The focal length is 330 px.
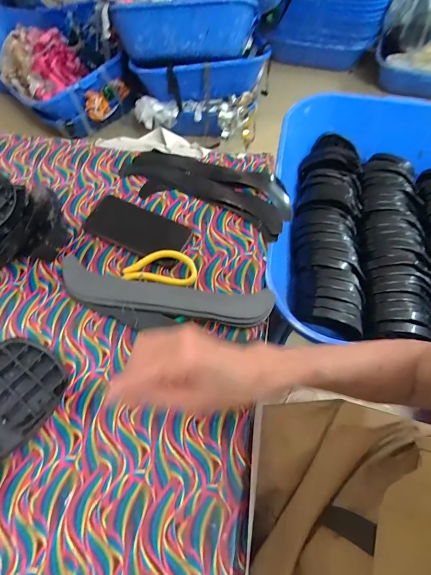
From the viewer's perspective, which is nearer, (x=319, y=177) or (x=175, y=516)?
(x=175, y=516)

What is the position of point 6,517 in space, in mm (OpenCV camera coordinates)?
(-221, 244, 355)

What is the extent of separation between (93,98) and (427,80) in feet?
6.322

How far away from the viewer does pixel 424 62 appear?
2.051m

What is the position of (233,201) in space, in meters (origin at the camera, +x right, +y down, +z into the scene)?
(0.029, -0.140, 0.547)

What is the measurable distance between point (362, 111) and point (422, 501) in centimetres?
83.9

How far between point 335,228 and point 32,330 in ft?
1.890

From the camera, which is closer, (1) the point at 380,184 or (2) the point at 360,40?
(1) the point at 380,184

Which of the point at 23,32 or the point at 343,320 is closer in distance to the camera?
the point at 343,320

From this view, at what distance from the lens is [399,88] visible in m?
2.123

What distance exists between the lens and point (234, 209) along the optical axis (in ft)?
1.775

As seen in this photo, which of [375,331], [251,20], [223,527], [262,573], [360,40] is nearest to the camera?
[223,527]

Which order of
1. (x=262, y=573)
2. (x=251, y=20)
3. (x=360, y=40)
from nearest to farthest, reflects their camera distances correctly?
(x=262, y=573)
(x=251, y=20)
(x=360, y=40)

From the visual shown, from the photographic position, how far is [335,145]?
79.0 cm

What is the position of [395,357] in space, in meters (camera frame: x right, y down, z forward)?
(0.198, 0.077, 0.369)

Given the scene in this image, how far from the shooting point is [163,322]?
44.4 cm

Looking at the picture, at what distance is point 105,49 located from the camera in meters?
1.616

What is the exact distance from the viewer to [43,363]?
405mm

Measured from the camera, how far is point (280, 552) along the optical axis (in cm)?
39.9

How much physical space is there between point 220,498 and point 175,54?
5.328 feet

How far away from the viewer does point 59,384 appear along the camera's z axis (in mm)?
392

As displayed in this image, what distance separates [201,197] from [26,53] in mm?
1566

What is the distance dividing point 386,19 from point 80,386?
2.720 meters
